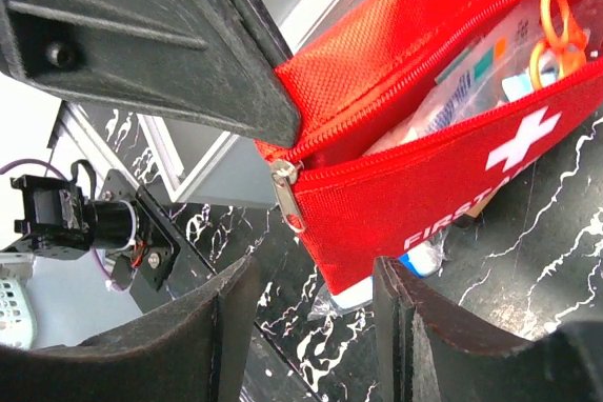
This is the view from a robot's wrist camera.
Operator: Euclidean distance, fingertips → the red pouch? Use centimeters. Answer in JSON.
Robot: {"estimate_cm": 2.6}
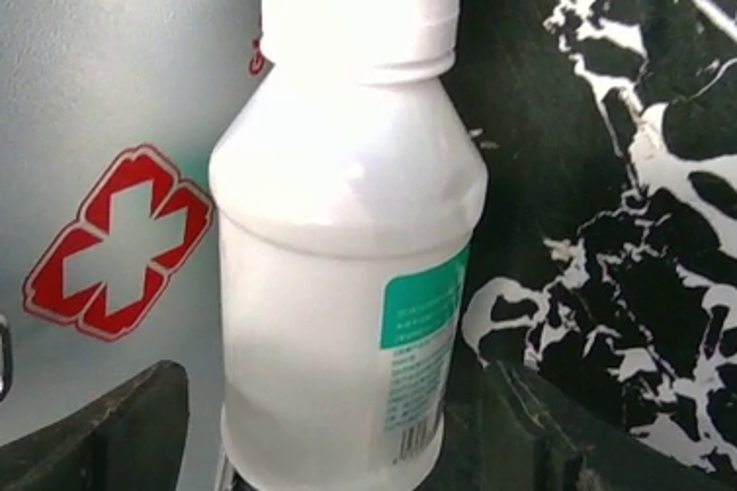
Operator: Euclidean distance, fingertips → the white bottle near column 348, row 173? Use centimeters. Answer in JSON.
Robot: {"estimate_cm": 5.0}
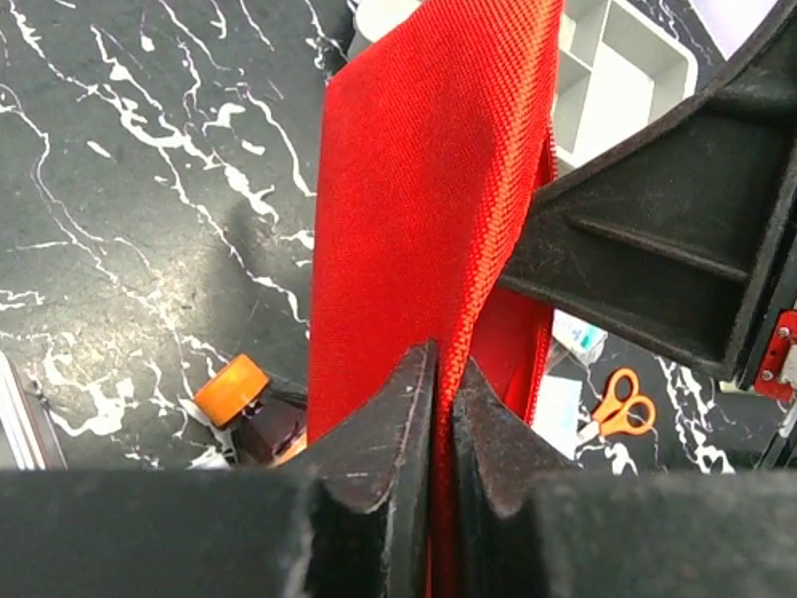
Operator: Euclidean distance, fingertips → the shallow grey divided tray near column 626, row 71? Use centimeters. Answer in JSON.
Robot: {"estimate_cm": 38.3}
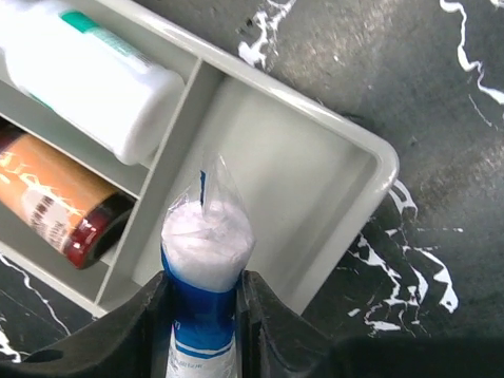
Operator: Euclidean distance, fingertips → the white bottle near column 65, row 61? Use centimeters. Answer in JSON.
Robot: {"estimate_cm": 10.7}
